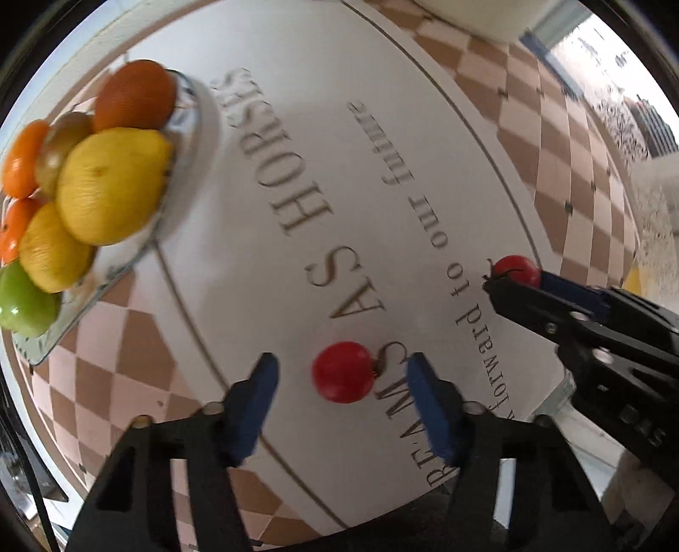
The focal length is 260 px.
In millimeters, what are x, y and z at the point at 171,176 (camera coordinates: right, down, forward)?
(-87, -57, 103)

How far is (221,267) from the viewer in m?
0.13

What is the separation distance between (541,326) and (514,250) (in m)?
0.09

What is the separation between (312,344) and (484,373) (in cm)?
11.5

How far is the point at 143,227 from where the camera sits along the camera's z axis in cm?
10.3

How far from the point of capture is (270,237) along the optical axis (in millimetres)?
135

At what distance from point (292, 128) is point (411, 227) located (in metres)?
0.09

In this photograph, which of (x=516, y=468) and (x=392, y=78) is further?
(x=392, y=78)

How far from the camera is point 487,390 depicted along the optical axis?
0.15 metres

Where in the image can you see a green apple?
(23, 301)

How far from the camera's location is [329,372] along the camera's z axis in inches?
4.64

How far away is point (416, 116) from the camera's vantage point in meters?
0.14

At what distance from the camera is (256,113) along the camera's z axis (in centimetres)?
13.2

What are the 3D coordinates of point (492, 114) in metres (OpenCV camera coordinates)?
(0.123, -0.142, 0.150)

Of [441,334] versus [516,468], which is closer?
[516,468]

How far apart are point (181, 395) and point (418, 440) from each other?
15.4cm

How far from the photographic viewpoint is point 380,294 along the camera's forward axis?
0.463 feet
